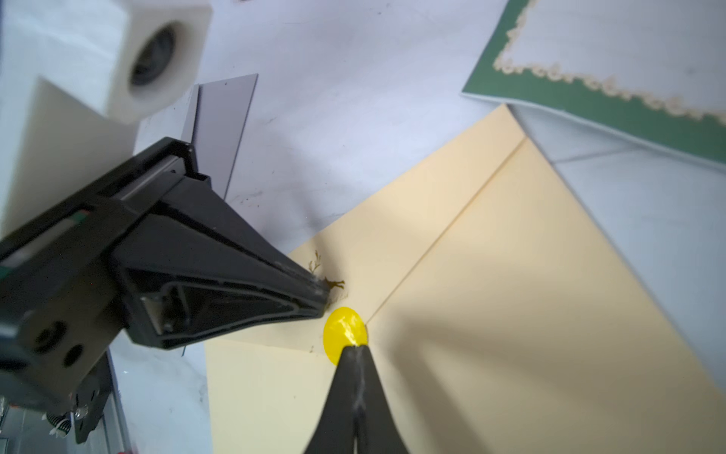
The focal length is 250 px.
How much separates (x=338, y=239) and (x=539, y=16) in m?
0.121

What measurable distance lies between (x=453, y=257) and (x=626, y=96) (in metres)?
0.072

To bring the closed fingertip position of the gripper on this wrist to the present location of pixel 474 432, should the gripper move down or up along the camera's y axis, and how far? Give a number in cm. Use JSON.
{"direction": "down", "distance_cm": 1.9}

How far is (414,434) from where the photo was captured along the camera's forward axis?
99 millimetres

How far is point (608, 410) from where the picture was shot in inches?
2.83

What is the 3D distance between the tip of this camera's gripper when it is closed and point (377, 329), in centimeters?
2.2

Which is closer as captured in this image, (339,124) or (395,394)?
(395,394)

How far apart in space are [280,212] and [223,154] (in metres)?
0.097

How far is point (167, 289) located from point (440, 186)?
0.116 metres

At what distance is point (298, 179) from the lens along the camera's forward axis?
160 millimetres

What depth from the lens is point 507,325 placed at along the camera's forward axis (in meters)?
0.088

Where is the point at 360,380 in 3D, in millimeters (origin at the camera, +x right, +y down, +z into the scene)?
(2, 46, 76)

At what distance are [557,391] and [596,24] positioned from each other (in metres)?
0.115

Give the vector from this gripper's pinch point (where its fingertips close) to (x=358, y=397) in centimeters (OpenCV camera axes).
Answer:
(0.0, -0.4, -2.4)

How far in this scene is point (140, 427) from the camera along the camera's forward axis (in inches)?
8.46

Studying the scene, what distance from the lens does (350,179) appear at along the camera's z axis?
0.136 m

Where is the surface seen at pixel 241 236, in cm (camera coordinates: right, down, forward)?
(-4.7, 0.7, 10.5)

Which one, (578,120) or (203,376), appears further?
(203,376)

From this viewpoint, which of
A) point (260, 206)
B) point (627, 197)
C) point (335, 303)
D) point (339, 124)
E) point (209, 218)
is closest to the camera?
point (627, 197)

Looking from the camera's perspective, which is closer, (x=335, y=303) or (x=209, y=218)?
(x=209, y=218)

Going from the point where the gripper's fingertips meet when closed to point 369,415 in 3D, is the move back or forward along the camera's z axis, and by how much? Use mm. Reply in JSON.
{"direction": "back", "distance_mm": 31}

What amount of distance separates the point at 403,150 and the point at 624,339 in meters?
0.096

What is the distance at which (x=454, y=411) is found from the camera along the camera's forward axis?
0.093 m

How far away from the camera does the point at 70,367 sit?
78 millimetres

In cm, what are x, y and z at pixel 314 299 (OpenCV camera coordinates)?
(-1.7, 3.3, 11.0)

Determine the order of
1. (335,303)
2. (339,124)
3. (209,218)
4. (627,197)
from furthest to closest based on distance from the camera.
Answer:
(339,124)
(335,303)
(209,218)
(627,197)

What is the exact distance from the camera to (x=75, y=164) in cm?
8.4
